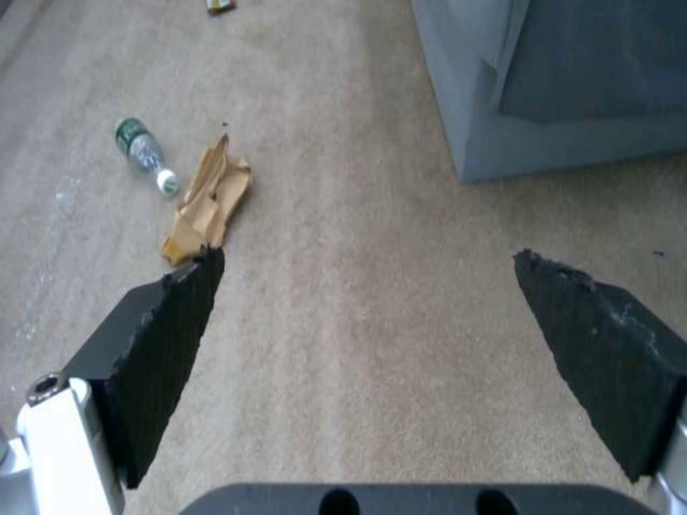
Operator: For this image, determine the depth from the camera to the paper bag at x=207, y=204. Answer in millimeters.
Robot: 563 millimeters
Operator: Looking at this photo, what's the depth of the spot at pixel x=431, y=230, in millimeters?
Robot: 539 millimeters
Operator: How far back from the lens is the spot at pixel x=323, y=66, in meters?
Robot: 0.765 meters
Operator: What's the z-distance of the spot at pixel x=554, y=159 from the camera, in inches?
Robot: 20.9 inches
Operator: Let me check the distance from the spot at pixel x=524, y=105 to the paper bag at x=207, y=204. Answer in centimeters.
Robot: 46.4 centimeters
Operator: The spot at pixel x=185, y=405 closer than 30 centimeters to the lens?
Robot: no
